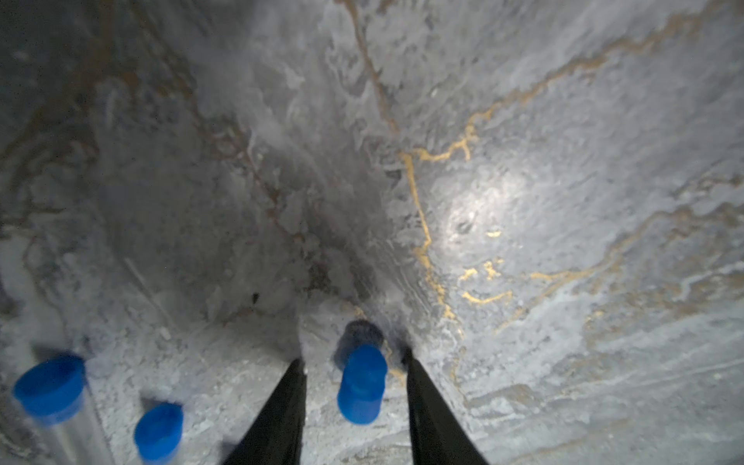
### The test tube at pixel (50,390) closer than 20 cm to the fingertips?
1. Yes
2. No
1

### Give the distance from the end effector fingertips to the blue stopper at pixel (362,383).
1.1 cm

